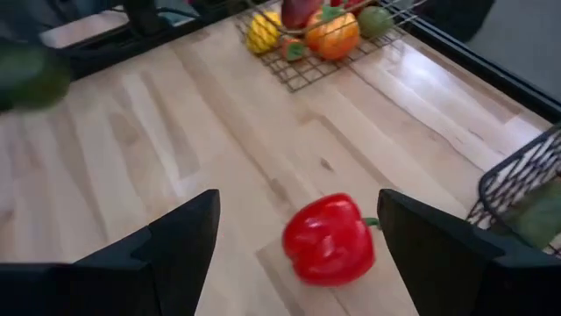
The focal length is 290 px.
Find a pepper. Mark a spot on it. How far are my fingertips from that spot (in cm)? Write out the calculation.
Where the fingertips would meet: pixel (306, 204), depth ≈ 10.9 cm
Pepper: pixel (330, 238), depth ≈ 23.6 cm
Ahead = object depth - fingertip depth = 23.6 - 10.9 = 12.7 cm
Right of the fingertips ≈ 3.3 cm
Down from the fingertips ≈ 5.0 cm
Total distance = √(ahead² + right² + down²) = √(12.7² + 3.3² + 5.0²) = 14.0 cm
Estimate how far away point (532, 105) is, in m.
0.376
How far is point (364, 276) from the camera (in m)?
0.281
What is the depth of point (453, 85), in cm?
41.2
